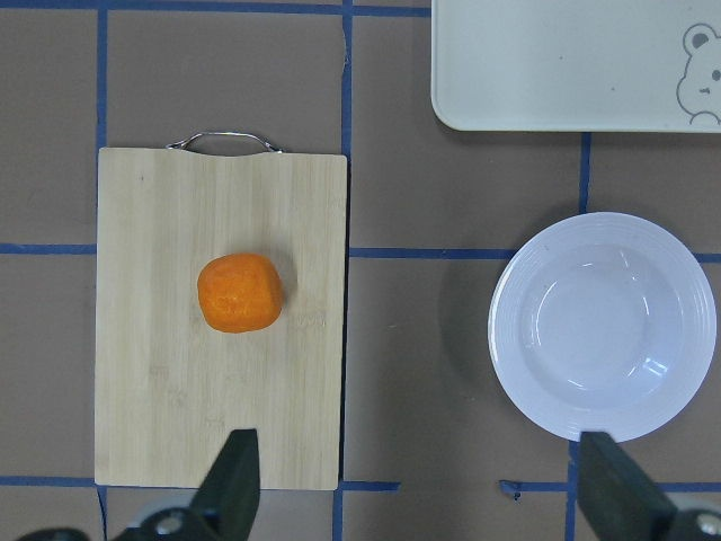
- Between the point at (414, 234) and the point at (615, 331), what's the distance?
A. 6.0 cm B. 9.4 cm C. 22.7 cm D. 14.6 cm
- C
- What's the distance from my viewpoint to the point at (304, 135)?
A. 110.9 cm B. 51.9 cm C. 506.7 cm D. 237.1 cm
- B
- How far into the scene is the point at (669, 231), counting from the camera?
A. 53.1 cm B. 33.6 cm
- A
- What is the distance between the camera and the point at (366, 212)?
A. 19.6 cm B. 52.3 cm C. 32.0 cm
- B
- The point at (615, 331) is less than 30 cm from camera, true?
A. Yes B. No
- B
- How far from the point at (304, 135) is the point at (488, 148)?
A. 36.3 cm B. 9.3 cm C. 18.4 cm D. 4.7 cm
- C
- The point at (366, 212) from the point at (596, 344), distance?
A. 26.8 cm B. 250.4 cm C. 56.5 cm D. 119.0 cm
- A
- Distance of the point at (414, 234) from the lens?
A. 88.8 cm B. 52.5 cm C. 150.0 cm D. 31.1 cm
- B
